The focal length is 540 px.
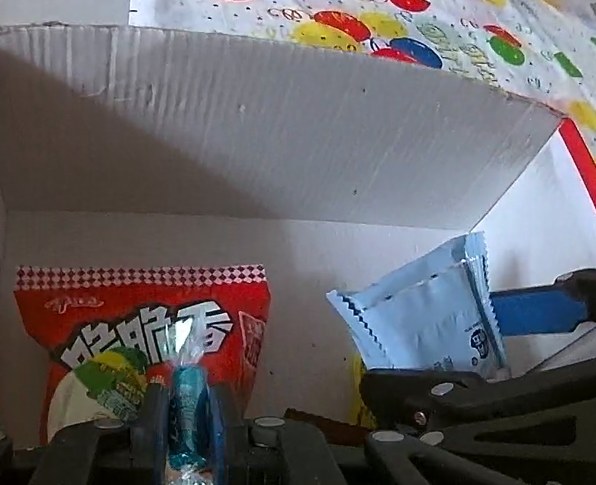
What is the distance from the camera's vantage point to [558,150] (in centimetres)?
24.9

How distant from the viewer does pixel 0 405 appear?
0.609 feet

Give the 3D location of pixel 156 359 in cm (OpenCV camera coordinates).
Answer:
(-4.5, 3.8, 16.8)

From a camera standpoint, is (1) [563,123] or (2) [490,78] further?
(2) [490,78]

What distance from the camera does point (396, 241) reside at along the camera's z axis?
0.299m

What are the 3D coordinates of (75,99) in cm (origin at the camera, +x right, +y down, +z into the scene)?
(-8.4, -5.6, 19.2)

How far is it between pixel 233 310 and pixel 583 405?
0.416ft

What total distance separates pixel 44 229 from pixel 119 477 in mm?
179

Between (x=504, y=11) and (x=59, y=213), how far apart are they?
0.523 meters

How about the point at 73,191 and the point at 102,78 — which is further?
the point at 73,191

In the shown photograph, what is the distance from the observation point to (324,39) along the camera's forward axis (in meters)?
0.394

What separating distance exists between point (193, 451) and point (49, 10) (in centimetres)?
33.3

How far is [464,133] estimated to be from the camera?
0.249m

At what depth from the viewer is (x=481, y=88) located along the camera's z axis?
0.746 ft

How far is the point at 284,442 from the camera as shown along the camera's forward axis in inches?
3.68

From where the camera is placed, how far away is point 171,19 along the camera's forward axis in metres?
0.351

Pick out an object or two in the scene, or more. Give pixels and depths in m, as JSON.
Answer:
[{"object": "small teal wrapped candy", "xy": [184, 398], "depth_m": 0.132}, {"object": "red snack bag", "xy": [135, 321], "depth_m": 0.177}, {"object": "light blue packet", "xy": [419, 313], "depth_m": 0.188}]

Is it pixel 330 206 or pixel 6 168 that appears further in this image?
pixel 330 206
